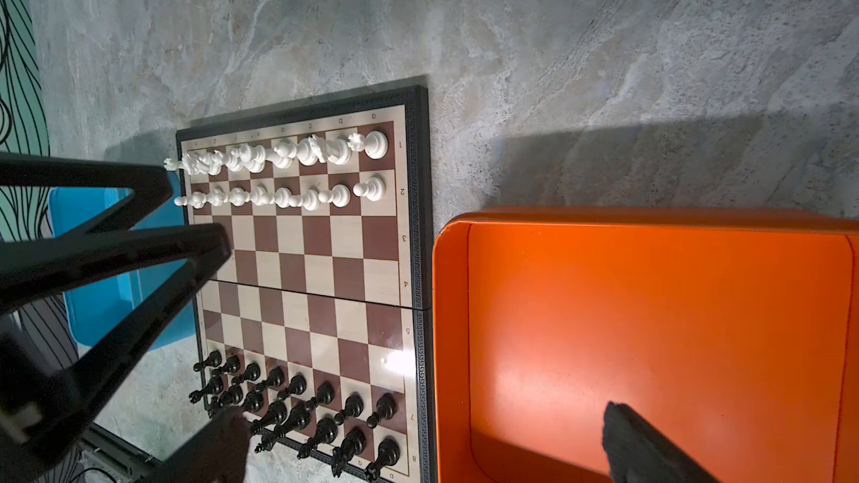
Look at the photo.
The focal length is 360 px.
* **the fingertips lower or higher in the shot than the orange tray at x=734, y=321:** Lower
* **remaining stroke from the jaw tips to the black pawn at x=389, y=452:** 10.9 cm
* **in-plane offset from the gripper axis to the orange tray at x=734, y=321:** Right 15.9 cm; down 3.8 cm
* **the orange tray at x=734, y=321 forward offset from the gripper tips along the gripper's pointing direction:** 7.8 cm
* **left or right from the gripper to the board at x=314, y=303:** Left
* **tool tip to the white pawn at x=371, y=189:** 18.4 cm
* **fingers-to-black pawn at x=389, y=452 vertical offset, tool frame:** Down 18.3 cm
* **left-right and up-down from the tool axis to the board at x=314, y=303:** Left 8.9 cm; down 10.9 cm
